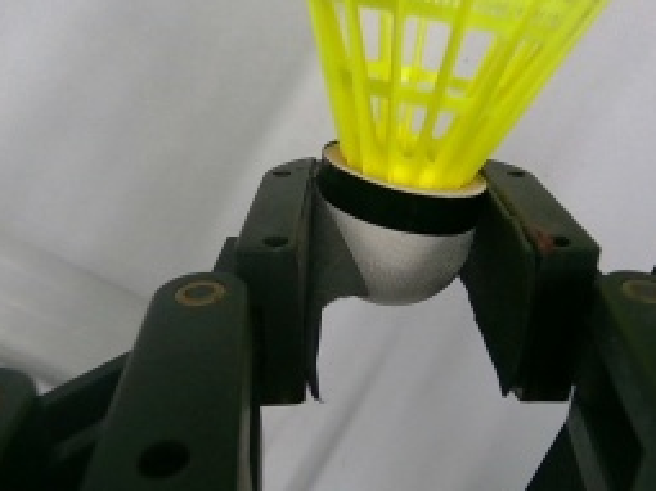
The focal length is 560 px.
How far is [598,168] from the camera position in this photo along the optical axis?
0.623ft

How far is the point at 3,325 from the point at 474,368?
153 millimetres

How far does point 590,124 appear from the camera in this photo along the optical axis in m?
0.19

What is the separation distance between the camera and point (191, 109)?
6.88 inches

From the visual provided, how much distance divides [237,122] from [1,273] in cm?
8.5

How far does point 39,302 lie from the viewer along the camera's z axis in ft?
0.58

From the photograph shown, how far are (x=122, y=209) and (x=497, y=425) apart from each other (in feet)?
0.48

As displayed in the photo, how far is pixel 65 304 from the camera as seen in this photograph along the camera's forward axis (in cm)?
17.8

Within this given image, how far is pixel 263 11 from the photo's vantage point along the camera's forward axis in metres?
0.17

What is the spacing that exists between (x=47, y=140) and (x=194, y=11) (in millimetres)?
58

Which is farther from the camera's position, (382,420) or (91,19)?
(382,420)

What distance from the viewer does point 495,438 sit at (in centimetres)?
19.9

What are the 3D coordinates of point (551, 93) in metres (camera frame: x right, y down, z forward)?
(0.076, -0.052, 0.185)

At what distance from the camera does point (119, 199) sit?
176 mm

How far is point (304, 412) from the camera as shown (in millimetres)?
191

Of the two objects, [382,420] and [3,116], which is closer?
[3,116]

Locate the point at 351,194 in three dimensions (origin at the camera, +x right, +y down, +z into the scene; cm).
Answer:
(0.4, -0.9, 9.8)

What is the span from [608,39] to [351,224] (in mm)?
143

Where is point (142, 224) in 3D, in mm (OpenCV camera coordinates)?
(-57, -6, 178)

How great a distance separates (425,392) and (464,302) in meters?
0.03

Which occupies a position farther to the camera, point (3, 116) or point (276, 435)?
point (276, 435)
